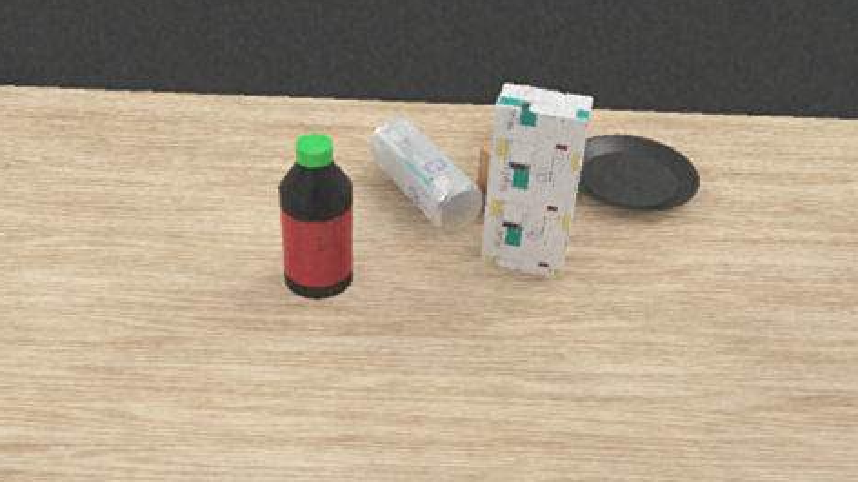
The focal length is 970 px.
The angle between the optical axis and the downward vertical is 51 degrees.
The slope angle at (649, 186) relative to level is 0 degrees.
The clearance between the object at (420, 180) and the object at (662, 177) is 4.2 inches.
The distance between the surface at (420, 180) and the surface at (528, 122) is 6.2 inches.
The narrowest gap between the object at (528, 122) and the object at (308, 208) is 4.5 inches.
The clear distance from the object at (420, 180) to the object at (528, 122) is 0.7 inches.
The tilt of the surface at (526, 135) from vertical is 0 degrees.
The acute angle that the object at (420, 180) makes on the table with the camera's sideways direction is 59 degrees.
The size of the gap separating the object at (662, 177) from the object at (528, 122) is 3.0 inches.
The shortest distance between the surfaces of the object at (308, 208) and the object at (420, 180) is 3.4 inches.
